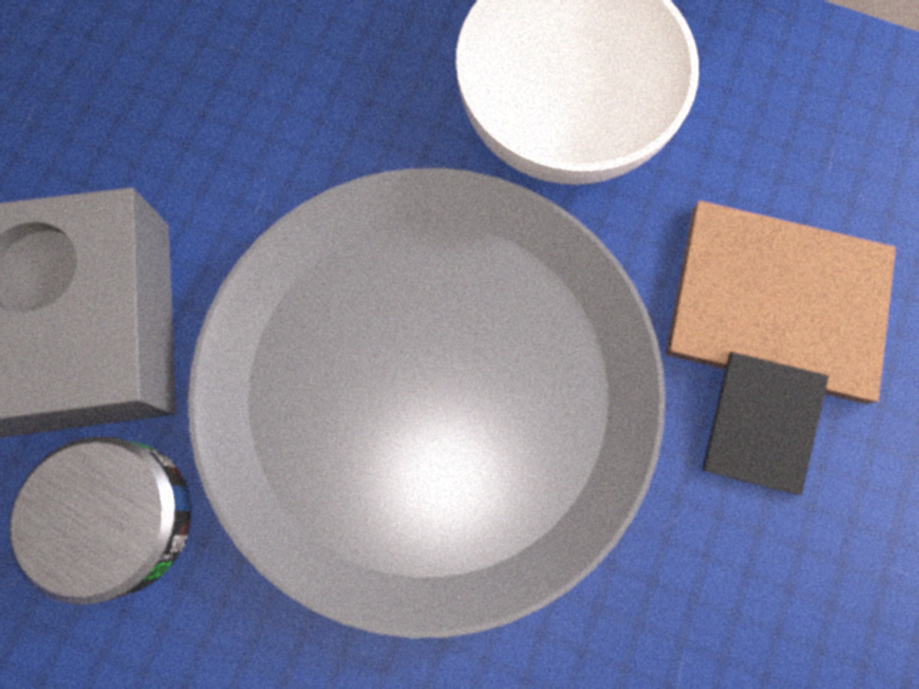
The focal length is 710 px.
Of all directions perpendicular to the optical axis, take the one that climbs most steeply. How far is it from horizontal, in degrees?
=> 14
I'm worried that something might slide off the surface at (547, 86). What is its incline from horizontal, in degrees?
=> 0
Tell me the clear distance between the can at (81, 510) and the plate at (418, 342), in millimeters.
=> 13
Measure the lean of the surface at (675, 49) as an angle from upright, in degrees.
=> 10
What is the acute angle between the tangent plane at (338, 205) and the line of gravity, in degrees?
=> 58
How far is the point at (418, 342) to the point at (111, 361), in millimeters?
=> 165
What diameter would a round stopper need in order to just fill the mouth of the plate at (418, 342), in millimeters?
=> 260
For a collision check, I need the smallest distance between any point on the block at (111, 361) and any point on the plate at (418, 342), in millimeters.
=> 14
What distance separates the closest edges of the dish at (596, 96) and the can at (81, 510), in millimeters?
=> 257
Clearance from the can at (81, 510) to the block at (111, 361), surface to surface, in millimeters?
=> 12
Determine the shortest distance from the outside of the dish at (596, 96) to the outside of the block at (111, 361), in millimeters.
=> 193
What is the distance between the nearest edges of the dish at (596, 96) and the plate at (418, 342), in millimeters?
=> 8
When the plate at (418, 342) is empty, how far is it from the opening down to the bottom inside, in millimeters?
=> 16
